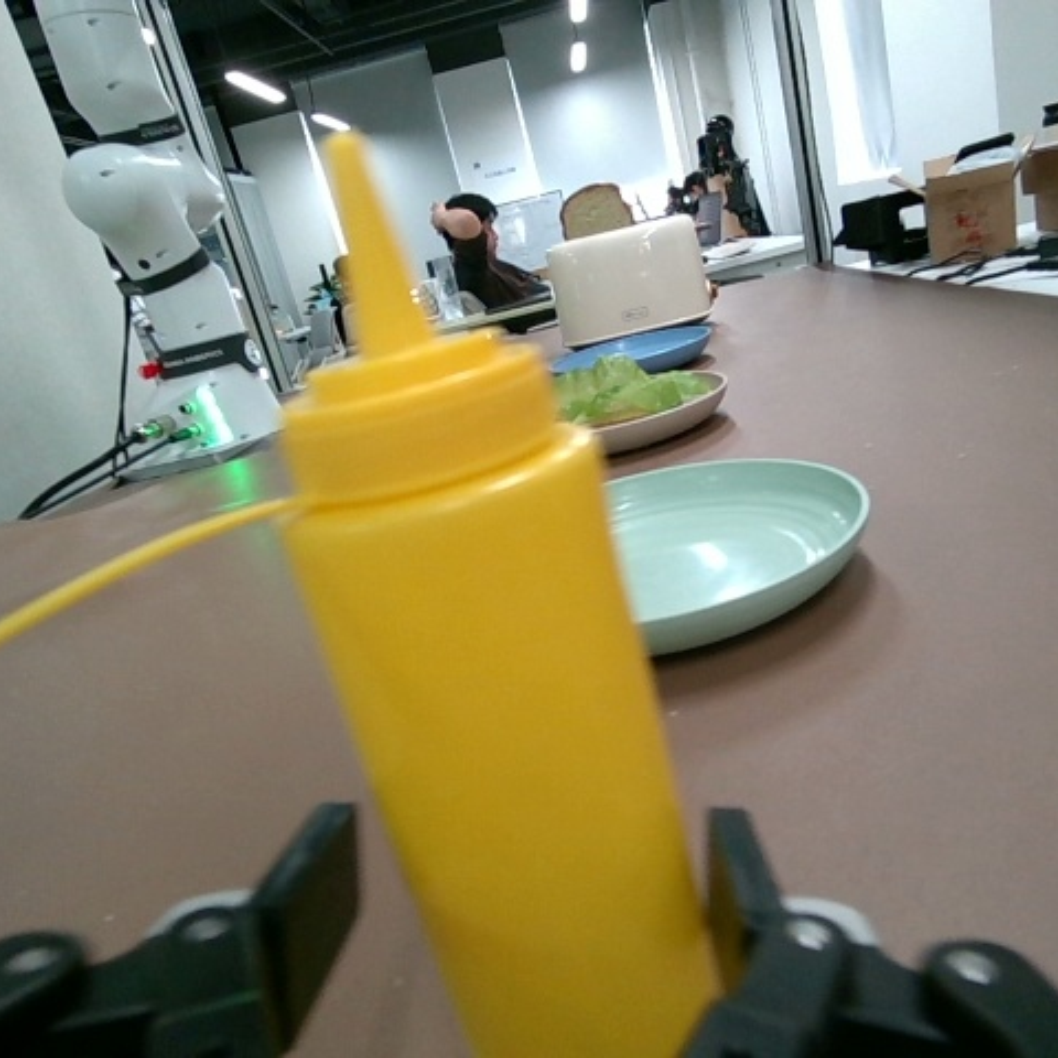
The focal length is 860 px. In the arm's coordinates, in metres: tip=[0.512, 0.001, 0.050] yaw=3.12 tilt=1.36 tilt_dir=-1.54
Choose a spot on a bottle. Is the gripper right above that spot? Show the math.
Bottle: at (446, 538)
Where the gripper would land: (601, 1044)
Error right in the picture: about 0.012 m, after correcting for the viewing angle (in raw pixels, the point is left of the landing spot)
Error up in the picture: about -0.042 m, after correcting for the viewing angle (in raw pixels, the point is above the landing spot)
Picture right, in the arm's axes = (cos(yaw), sin(yaw)) = (cos(3.12), sin(3.12)) = (-1.000, 0.022)
Picture up, in the arm's axes = (-sin(yaw), cos(yaw)) = (-0.022, -1.000)
Move = error right * picture right + error up * picture up = 0.012 * (-1.000, 0.022) + (-0.042) * (-0.022, -1.000) = (-0.011, 0.042) m
New position = tip + move = (0.512, 0.001) + (-0.011, 0.042) = (0.501, 0.043) m
Length of the move = sqrt((-0.011)^2 + 0.042^2) = 0.043 m
Lined up (within 0.02 m)? 0.043 >= 0.02, so no
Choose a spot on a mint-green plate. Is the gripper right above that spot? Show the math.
Mint-green plate: at (726, 545)
Where the gripper would land: (601, 1044)
Error right in the picture: about 0.069 m
Error up in the picture: about 0.255 m
Picture right, in the arm's axes = (cos(yaw), sin(yaw)) = (cos(3.12), sin(3.12)) = (-1.000, 0.022)
Picture up, in the arm's axes = (-sin(yaw), cos(yaw)) = (-0.022, -1.000)
Move = error right * picture right + error up * picture up = 0.069 * (-1.000, 0.022) + 0.255 * (-0.022, -1.000) = (-0.075, -0.253) m
New position = tip + move = (0.512, 0.001) + (-0.075, -0.253) = (0.437, -0.252) m
Length of the move = sqrt((-0.075)^2 + (-0.253)^2) = 0.264 m
Lined up (within 0.02 m)? 0.264 >= 0.02, so no
